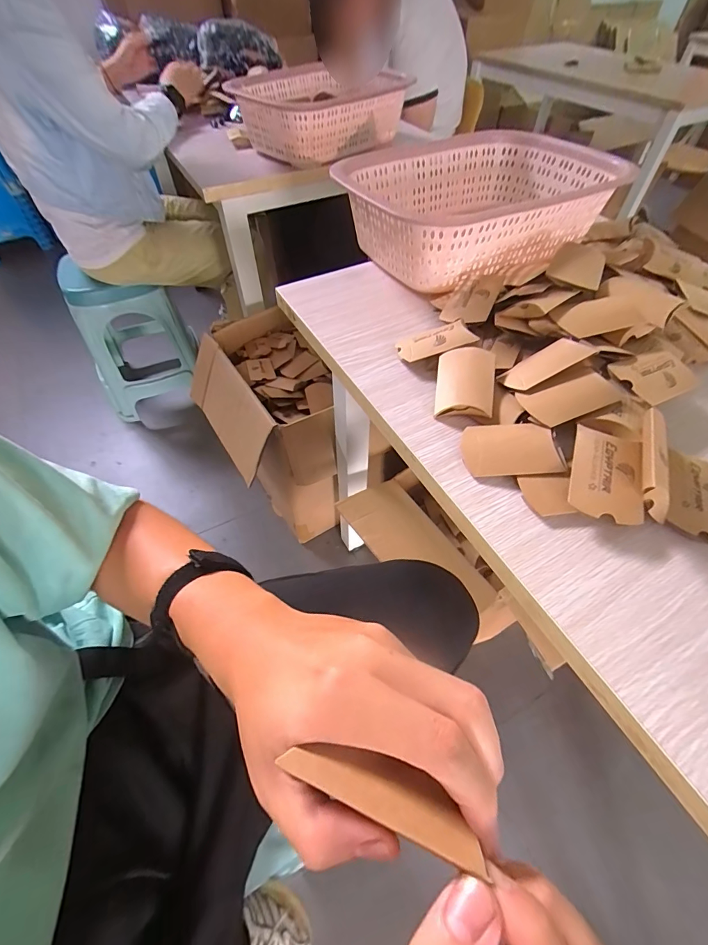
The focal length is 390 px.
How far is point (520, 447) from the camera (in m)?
0.353
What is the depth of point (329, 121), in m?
0.847
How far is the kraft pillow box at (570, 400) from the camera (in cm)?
37.0
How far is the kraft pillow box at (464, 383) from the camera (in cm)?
40.9
